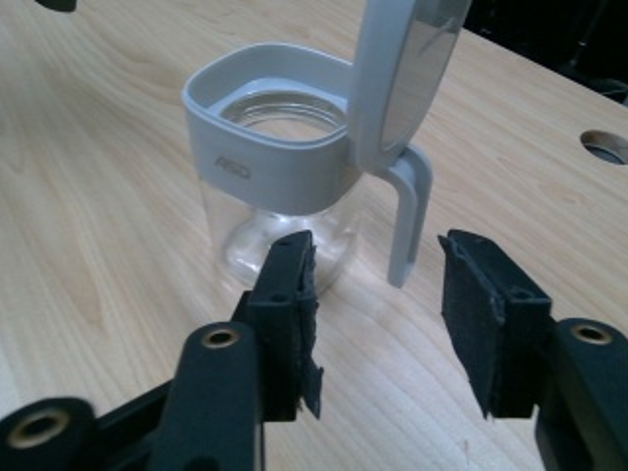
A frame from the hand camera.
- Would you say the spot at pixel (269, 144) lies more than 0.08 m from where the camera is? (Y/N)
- Y
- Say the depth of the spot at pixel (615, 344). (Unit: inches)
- The camera is 2.4 in from the spot at pixel (615, 344).
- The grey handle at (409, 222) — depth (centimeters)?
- Depth: 18.8 cm.
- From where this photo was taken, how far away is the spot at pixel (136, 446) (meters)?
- I'd say 0.064 m.
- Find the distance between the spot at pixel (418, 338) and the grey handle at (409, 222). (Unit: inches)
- That's roughly 2.8 in.
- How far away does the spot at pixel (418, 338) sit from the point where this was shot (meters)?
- I'd say 0.221 m.
